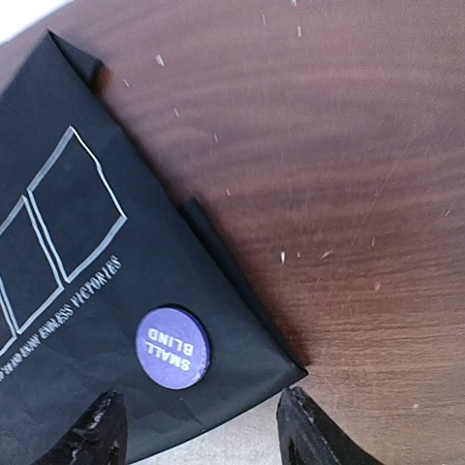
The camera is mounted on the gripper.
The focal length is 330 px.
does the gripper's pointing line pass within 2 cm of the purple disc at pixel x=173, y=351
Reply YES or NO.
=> NO
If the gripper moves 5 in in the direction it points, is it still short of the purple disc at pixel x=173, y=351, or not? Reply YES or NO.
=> NO
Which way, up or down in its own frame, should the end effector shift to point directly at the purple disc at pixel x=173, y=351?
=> down
